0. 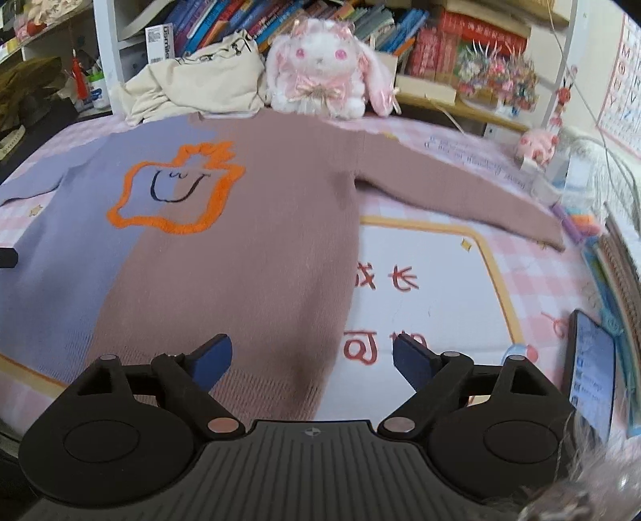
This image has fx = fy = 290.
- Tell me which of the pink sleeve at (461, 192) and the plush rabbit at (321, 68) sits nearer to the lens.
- The pink sleeve is nearer.
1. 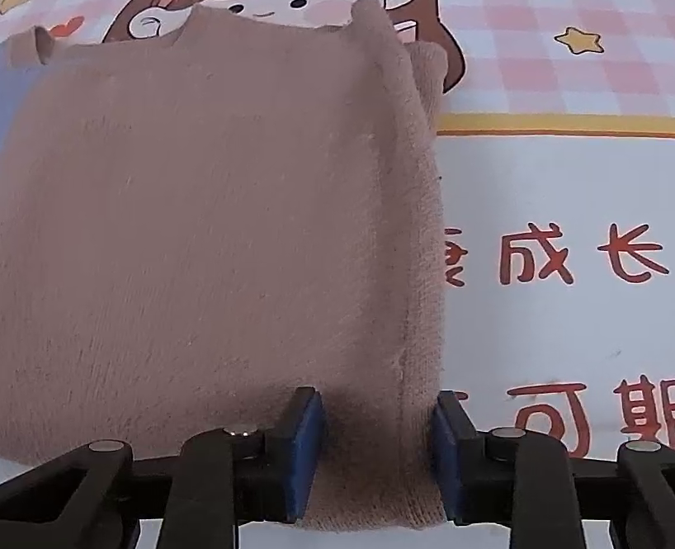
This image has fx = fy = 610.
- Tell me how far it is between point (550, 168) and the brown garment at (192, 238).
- About 141 mm, straight-line.
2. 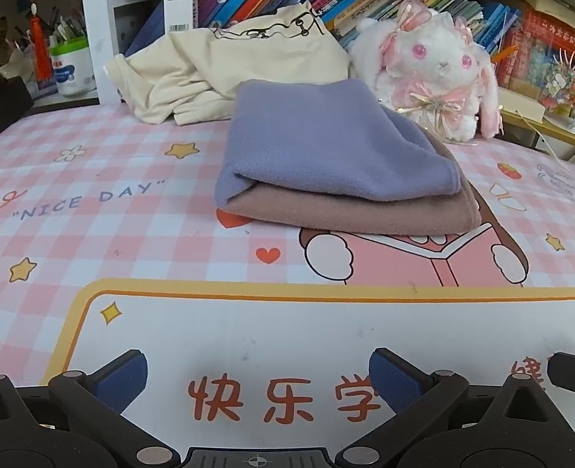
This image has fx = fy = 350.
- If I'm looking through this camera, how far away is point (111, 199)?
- I'd estimate 285 mm.
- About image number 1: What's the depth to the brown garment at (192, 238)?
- The depth is 192 mm.
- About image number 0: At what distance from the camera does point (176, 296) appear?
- Looks like 208 mm.
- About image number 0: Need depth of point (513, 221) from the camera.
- 299 mm, roughly.
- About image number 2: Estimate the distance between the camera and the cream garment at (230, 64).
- Somewhere near 424 mm.
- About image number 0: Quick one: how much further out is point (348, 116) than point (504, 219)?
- About 148 mm further away.
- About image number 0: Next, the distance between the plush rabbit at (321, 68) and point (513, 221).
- About 348 mm, straight-line.
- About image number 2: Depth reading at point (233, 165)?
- Point (233, 165) sits about 238 mm away.
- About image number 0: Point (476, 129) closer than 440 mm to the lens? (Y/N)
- N
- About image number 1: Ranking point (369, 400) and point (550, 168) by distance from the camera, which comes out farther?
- Point (550, 168) is more distant.
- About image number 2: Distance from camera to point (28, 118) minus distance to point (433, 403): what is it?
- Depth difference is 379 mm.
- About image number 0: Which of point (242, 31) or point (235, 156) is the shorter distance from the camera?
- Pretty sure it's point (235, 156).
